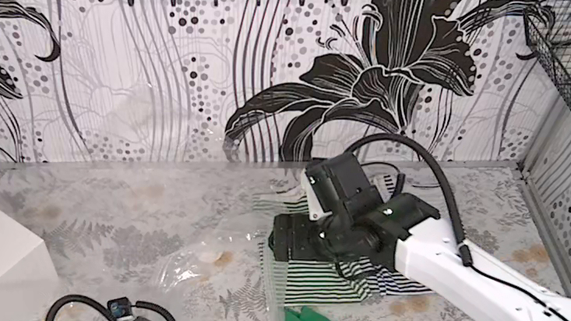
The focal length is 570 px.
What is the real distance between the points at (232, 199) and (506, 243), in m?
0.545
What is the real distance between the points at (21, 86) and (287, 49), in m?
0.521
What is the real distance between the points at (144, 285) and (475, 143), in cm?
77.3
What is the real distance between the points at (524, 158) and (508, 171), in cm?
5.5
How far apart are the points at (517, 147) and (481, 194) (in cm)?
16.1
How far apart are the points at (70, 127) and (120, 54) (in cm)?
21.6
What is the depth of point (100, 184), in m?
1.203
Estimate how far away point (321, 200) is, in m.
0.711
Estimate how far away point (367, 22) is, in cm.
102.6
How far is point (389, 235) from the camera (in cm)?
60.3
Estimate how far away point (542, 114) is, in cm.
117.8
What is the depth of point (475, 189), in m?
1.196
